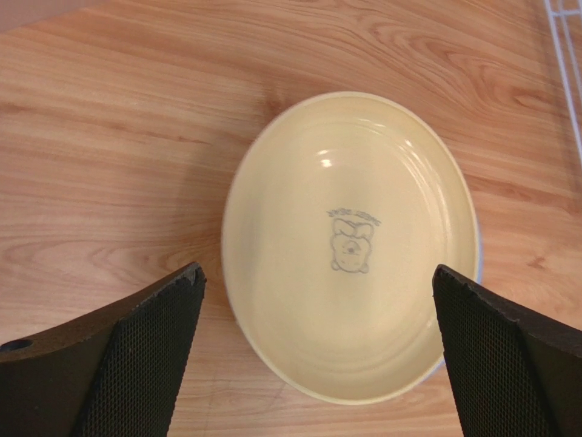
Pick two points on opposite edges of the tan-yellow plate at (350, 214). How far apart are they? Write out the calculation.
Actual size ≈ 19.6 cm
Edges: (289, 383), (406, 110)
Size in the image = sqrt((406 - 289)^2 + (383 - 110)^2) = 297 px
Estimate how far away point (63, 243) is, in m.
0.234
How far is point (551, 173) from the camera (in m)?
0.388
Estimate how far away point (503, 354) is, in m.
0.091
